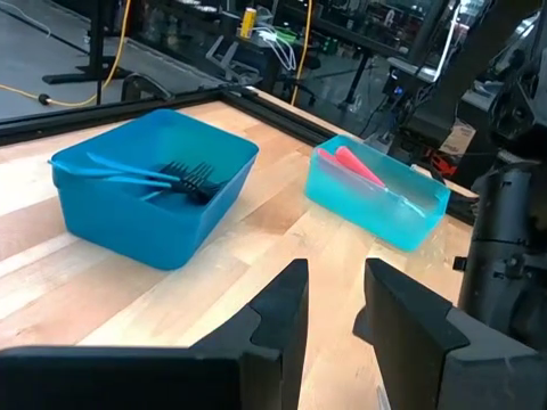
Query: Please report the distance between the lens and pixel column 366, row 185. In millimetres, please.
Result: Approximately 459 mm
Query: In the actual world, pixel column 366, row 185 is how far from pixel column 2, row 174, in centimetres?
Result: Approximately 38.4 cm
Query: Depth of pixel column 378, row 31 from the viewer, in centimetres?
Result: Approximately 314.1 cm
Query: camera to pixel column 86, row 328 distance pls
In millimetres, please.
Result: Approximately 258 mm
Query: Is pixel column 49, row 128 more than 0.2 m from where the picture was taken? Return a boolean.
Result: True
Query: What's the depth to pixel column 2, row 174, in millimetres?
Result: Approximately 367 mm
